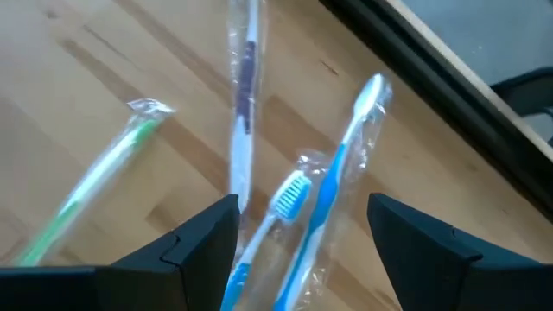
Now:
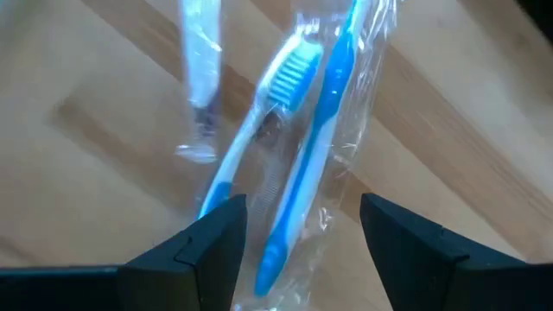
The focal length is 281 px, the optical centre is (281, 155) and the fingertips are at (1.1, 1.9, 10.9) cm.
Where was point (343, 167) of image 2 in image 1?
[328, 255]
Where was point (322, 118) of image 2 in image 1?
[315, 224]
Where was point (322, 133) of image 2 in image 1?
[315, 233]
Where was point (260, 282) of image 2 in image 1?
out of view
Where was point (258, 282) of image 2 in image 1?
out of view
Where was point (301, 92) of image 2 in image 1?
[297, 208]
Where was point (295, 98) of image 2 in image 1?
[292, 211]
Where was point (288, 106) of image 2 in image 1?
[286, 217]
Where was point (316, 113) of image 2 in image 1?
[311, 220]
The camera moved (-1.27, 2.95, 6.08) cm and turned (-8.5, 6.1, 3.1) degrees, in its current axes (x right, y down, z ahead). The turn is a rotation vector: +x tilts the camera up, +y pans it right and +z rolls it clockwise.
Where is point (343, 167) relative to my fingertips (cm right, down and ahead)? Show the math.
Match in image 1: (328, 255)
Lens distortion: small
With the camera's turn undone = (328, 255) rotated by (8.5, -6.1, -3.1) degrees = (300, 207)
Parallax in x = 300 - 343 = -43 px
Pixels from centre = 300 - 281 = 19 px
Depth = (focal length * move right - pixels from centre * move ahead) / parallax = (281 * (-1.27) - 19 * 6.08) / (-43) = (-356.87 - 115.52) / (-43) = -472.39 / (-43) = 11.0 cm
Right of the camera = (x - centre x) * depth / focal length = (343 - 281) * 11.0 / 281 = 2.4 cm
Down from the camera = (y - centre y) * depth / focal length = (167 - 155) * 11.0 / 281 = 0.5 cm
From the fingertips = (right, down, depth) - fingertips = (2.4, 0.5, 11.0) - (1.1, 1.9, 10.9) = (1.3, -1.4, 0.1) cm
Between the fingers? maybe
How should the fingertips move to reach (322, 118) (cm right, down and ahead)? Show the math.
Match in image 1: (315, 224)
Lens distortion: small
With the camera's turn undone = (315, 224) rotated by (8.5, -6.1, -3.1) degrees = (287, 180)
Parallax in y = 180 - 118 = 62 px
Pixels from centre = 180 - 155 = 25 px
Depth = (focal length * move down - pixels from centre * move ahead) / parallax = (281 * 2.95 - 25 * 6.08) / 62 = (828.95 - 152) / 62 = 676.95 / 62 = 10.9 cm
Right of the camera = (x - centre x) * depth / focal length = (322 - 281) * 10.9 / 281 = 1.6 cm
Down from the camera = (y - centre y) * depth / focal length = (118 - 155) * 10.9 / 281 = -1.4 cm
From the fingertips = (right, down, depth) - fingertips = (1.6, -1.4, 10.9) - (1.1, 1.9, 10.9) = (0.5, -3.3, 0.0) cm
Between the fingers? no
